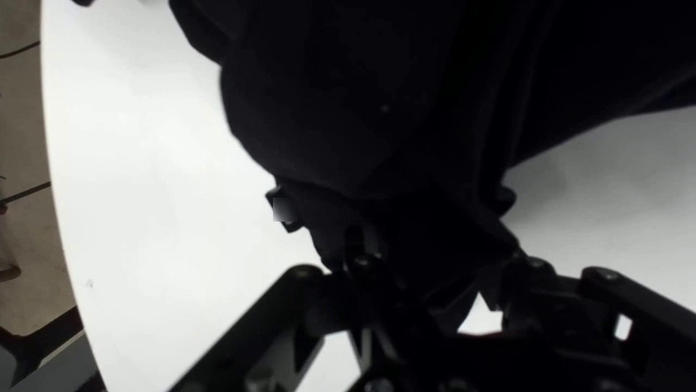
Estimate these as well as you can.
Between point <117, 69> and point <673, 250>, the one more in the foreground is point <673, 250>.
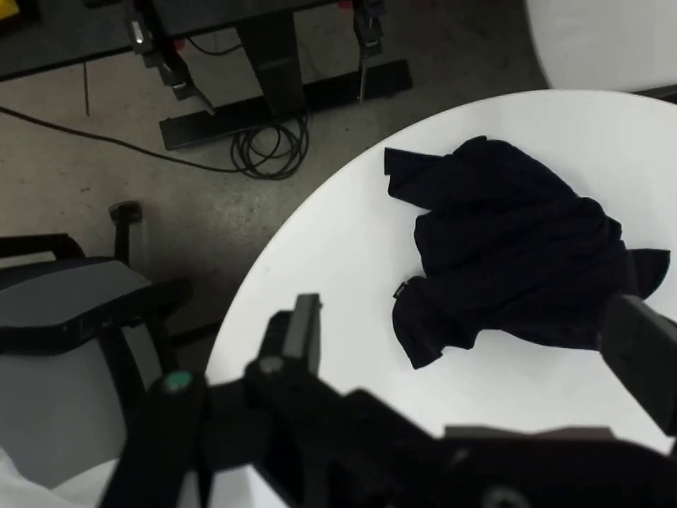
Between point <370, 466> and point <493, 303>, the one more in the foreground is point <370, 466>.
